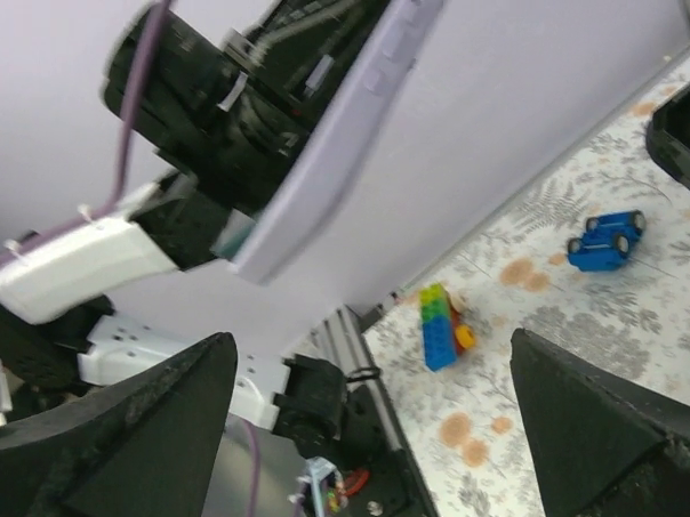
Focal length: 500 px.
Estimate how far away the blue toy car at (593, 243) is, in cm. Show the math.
Real span ≈ 7.7 cm
Edge pixels: (566, 248), (640, 237)
Span in pixels = √((640 - 566)² + (248 - 237)²) = 75 px
Depth = focal length × real span / span in pixels = 500 × 7.7 / 75 = 51.3 cm
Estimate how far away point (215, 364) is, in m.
0.130
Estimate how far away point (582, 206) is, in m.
0.634
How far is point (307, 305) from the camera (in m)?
0.845
